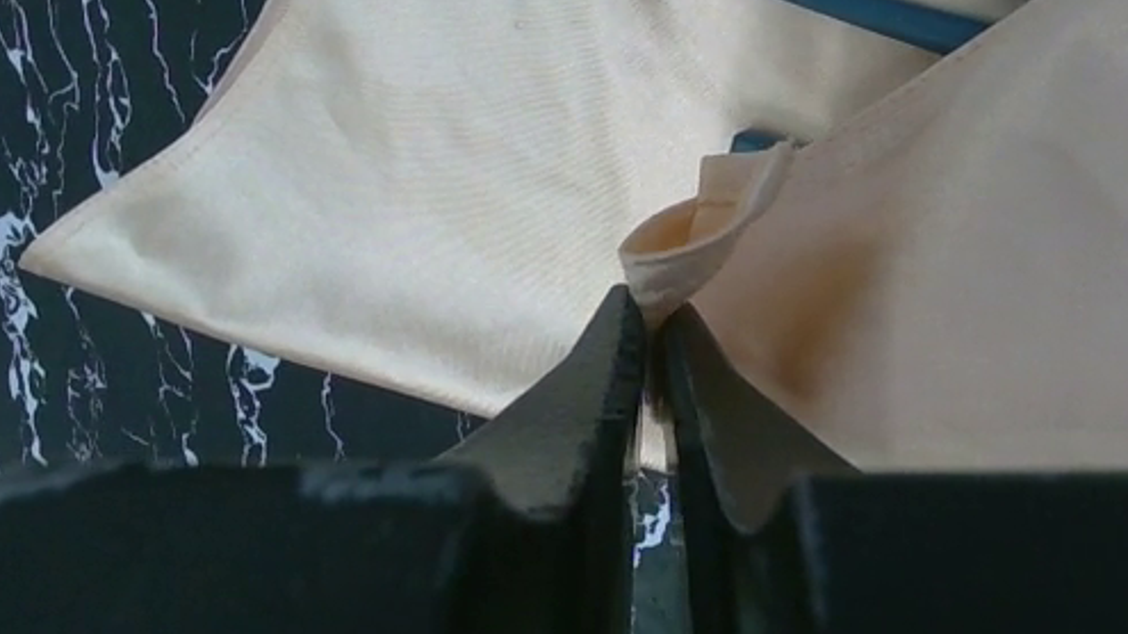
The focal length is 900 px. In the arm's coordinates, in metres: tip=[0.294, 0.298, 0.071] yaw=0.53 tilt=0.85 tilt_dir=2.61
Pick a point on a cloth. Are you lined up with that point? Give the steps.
Cloth: at (495, 64)
Where the gripper would land if lowered straight down: (742, 274)
Gap right in the image ≈ -0.072 m
Gap up in the image ≈ 0.042 m
Image right, in the arm's axes = (cos(yaw), sin(yaw)) = (cos(0.53), sin(0.53)) = (0.863, 0.506)
Image up, in the arm's axes = (-sin(yaw), cos(yaw)) = (-0.506, 0.863)
Move = gap right * image right + gap up * image up = -0.072 * (0.863, 0.506) + 0.042 * (-0.506, 0.863) = (-0.083, 0.000) m
Goal = tip + move = (0.294, 0.298) + (-0.083, 0.000) = (0.211, 0.298) m
Length of the move = sqrt((-0.083)^2 + 0.000^2) = 0.083 m
Lined up (within 0.02 m)? 0.083 >= 0.02, so no
